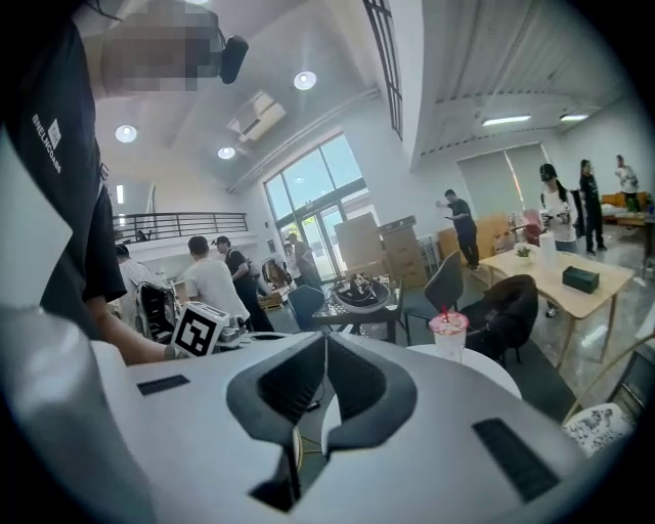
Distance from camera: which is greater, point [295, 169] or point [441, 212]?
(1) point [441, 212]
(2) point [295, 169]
2

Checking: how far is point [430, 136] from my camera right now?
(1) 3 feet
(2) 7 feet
2

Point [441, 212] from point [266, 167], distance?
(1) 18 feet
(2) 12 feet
1

